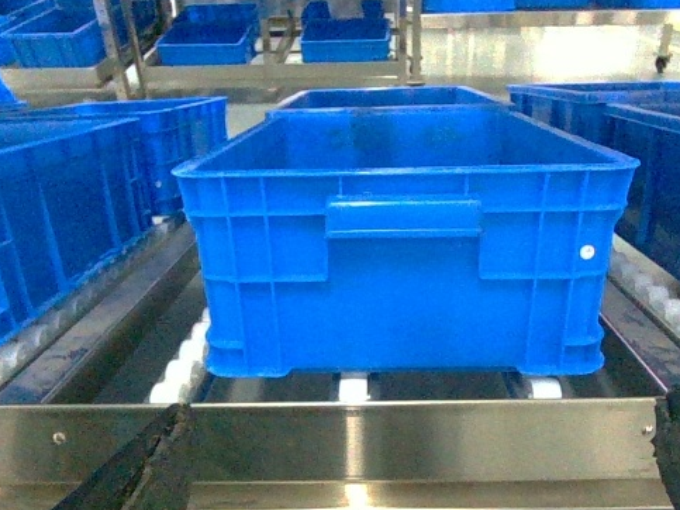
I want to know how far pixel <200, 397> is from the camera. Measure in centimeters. 44.9 cm.
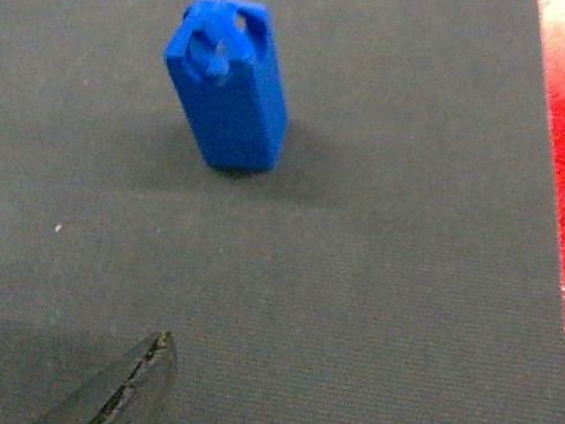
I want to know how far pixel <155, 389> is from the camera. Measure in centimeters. 9.1 cm.
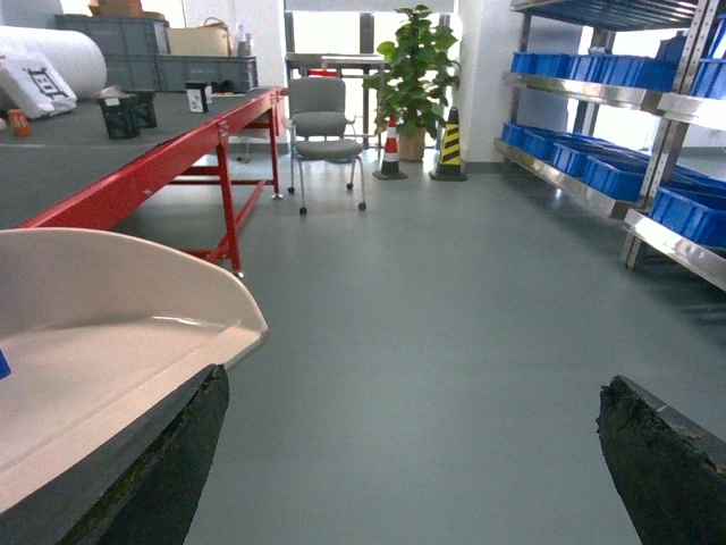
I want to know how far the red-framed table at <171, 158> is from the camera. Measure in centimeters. 148.2 cm.
